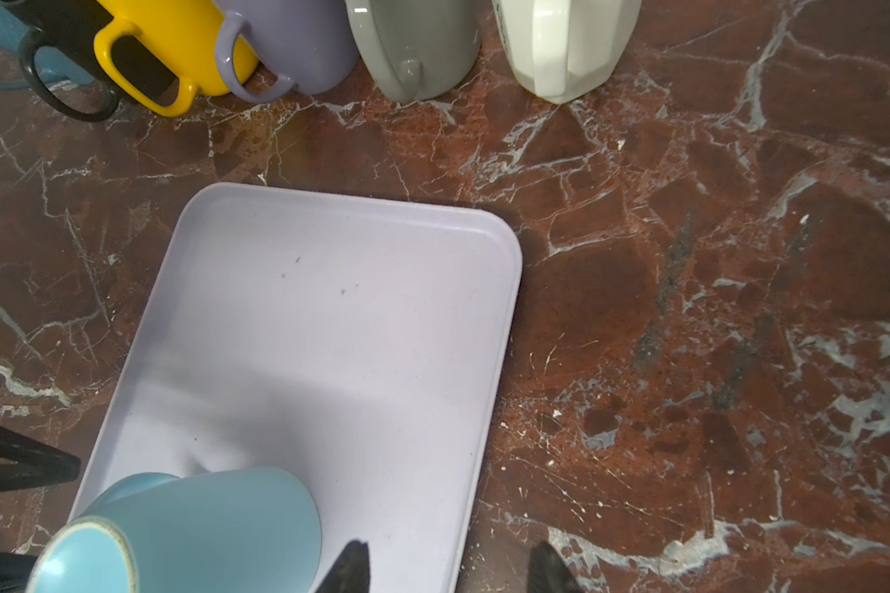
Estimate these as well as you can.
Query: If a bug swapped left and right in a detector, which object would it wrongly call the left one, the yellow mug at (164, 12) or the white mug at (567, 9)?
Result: the white mug
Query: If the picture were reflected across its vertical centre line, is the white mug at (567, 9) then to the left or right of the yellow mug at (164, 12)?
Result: left
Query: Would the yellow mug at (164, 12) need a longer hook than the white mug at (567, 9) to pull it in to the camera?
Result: yes
